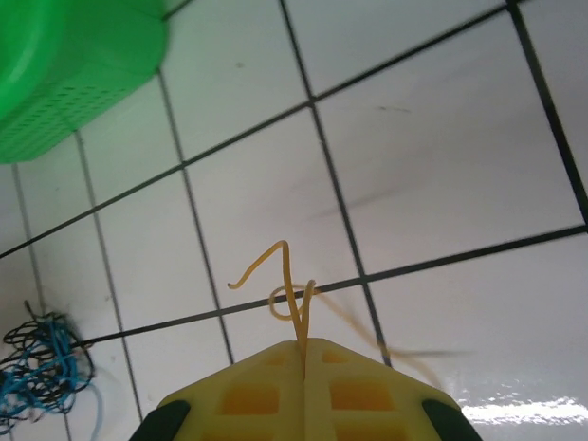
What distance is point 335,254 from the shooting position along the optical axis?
20.2cm

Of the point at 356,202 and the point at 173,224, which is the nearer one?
the point at 356,202

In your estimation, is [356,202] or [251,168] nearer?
[356,202]

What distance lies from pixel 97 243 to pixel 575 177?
0.309 m

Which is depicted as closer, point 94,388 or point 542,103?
point 542,103

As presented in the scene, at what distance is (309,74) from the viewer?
0.674 ft

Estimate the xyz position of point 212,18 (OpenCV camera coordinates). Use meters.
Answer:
(-0.051, -0.127, 0.235)

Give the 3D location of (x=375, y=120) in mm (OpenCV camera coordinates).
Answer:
(41, -50, 189)

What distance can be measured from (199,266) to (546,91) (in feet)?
0.687

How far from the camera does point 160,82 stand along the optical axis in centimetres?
25.7

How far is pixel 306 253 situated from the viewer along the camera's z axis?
21.0 cm

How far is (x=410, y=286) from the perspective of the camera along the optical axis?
7.24 inches

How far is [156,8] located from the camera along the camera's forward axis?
239 millimetres

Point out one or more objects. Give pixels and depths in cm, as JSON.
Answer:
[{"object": "perforated green plastic basket", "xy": [68, 57], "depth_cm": 18.9}]

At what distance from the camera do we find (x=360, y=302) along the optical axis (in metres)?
0.196

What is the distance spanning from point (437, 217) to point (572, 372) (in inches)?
3.30

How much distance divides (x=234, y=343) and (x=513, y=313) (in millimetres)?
157

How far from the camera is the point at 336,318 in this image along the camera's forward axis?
20.3 centimetres
